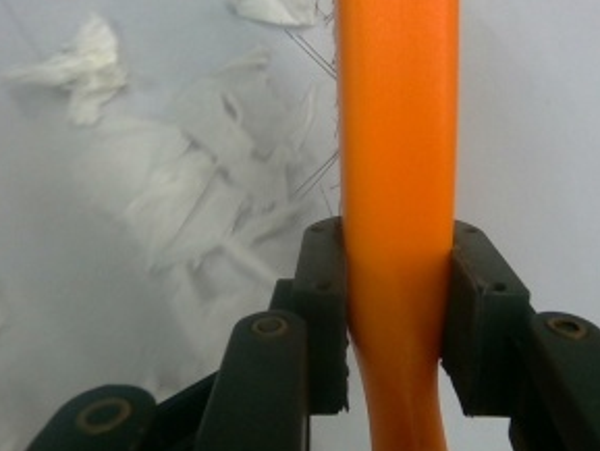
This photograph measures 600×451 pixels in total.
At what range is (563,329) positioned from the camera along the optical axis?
0.221ft

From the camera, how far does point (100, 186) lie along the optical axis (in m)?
0.213

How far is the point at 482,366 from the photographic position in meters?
0.074

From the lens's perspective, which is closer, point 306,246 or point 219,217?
point 306,246

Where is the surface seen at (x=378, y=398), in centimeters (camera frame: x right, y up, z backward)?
(1.7, -3.6, -9.3)

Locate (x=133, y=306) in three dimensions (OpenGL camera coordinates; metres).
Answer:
(-0.072, -0.036, -0.207)

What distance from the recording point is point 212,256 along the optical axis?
20.8 cm

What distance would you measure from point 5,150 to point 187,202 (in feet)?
0.281

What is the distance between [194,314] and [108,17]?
0.481 ft

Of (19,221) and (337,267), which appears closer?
(337,267)

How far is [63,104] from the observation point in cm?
21.9

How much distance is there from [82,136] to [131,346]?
9.7cm

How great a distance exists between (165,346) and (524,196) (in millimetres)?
186

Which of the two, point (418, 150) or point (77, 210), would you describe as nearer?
point (418, 150)

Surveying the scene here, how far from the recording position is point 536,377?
6.3cm

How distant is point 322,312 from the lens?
76 millimetres

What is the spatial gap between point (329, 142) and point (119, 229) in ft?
0.339

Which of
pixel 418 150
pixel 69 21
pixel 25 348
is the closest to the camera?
pixel 418 150

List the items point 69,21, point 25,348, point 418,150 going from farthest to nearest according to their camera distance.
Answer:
point 69,21 > point 25,348 > point 418,150

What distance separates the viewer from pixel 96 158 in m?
0.214

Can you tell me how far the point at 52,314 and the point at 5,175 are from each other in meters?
0.066

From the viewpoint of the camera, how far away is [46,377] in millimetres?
203

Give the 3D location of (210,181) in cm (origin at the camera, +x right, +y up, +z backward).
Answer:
(-3.9, 2.0, -20.8)
